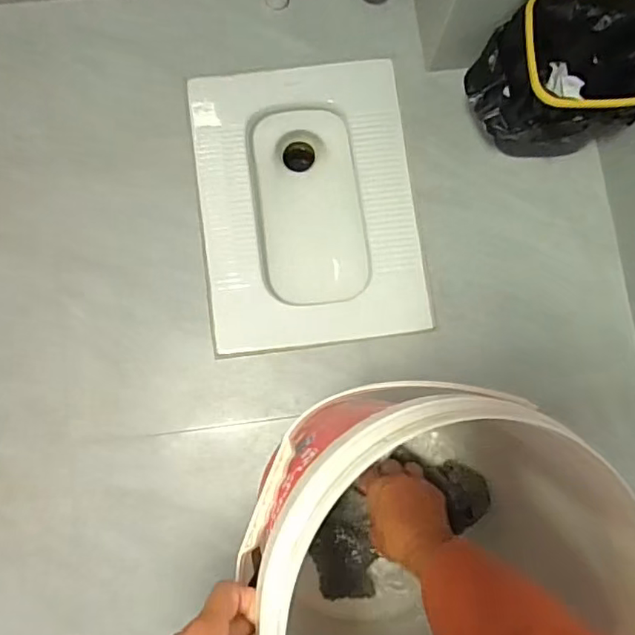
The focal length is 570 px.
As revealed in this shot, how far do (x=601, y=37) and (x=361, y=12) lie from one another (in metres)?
0.519

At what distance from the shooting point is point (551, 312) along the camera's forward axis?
1197mm

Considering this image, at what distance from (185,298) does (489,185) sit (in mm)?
675

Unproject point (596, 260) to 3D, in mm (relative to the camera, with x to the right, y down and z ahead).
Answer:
(583, -119, 1200)

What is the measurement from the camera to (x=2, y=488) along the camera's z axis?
3.685 ft

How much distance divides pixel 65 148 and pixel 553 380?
117.8 cm

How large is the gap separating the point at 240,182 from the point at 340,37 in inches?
16.66

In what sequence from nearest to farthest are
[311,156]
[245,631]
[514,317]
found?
[245,631], [514,317], [311,156]

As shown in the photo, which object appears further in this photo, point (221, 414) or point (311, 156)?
point (311, 156)

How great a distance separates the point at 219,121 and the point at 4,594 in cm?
105.0

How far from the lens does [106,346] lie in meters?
1.182

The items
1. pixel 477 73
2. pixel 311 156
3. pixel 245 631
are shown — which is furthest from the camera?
pixel 311 156

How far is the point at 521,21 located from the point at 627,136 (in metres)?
0.330

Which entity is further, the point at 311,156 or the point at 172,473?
the point at 311,156

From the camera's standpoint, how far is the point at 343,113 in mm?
1243

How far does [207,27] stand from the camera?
1270 millimetres

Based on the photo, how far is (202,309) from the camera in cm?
119.5

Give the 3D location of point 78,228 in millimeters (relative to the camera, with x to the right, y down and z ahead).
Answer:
(-515, -191, 1234)

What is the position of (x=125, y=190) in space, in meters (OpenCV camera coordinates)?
(-0.418, -0.277, 1.250)

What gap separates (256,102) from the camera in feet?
4.102

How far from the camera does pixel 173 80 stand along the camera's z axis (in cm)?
128.0

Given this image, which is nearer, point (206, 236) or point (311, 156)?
point (206, 236)

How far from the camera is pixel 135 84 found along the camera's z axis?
129.1 cm
